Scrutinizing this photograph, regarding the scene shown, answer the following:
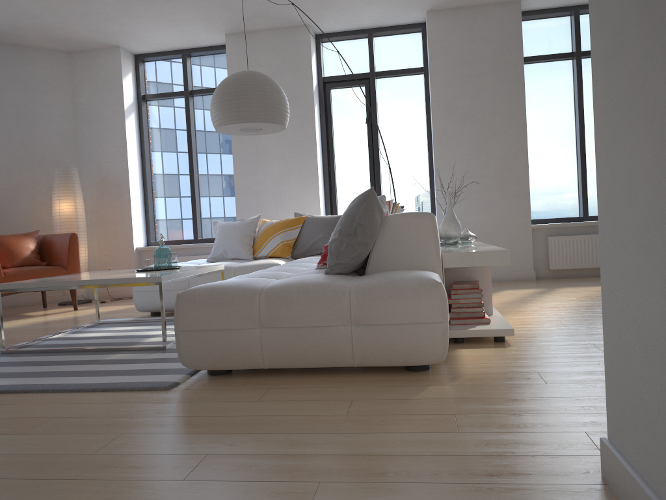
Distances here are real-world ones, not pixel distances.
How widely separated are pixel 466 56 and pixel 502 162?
1.21 metres

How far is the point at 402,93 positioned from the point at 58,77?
13.5 ft

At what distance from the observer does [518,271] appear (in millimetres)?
6273

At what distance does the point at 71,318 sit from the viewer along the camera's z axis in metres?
5.29

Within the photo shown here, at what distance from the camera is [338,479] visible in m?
1.51

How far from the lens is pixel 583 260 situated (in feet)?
20.4

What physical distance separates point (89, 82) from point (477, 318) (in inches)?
228

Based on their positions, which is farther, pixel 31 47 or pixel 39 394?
pixel 31 47

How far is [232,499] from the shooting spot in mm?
1428

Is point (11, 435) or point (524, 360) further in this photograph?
point (524, 360)

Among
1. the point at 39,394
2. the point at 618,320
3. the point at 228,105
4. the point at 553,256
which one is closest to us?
the point at 618,320

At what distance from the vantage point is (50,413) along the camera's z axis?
2.27 metres

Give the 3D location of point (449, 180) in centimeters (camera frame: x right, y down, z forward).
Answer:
(128, -76, 635)

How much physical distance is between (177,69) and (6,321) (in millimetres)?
3661

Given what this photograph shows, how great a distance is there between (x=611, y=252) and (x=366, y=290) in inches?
51.7

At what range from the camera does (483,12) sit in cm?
622

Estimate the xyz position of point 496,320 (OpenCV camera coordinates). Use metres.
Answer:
(0.95, 0.41, 3.35)

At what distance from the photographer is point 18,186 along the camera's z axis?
21.7 ft

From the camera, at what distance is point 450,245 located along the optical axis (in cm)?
418

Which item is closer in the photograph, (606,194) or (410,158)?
(606,194)

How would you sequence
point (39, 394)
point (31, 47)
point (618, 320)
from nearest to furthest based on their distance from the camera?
point (618, 320)
point (39, 394)
point (31, 47)

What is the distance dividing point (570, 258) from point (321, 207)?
2794 millimetres

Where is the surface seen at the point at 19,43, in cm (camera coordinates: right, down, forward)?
(-359, -235, 659)
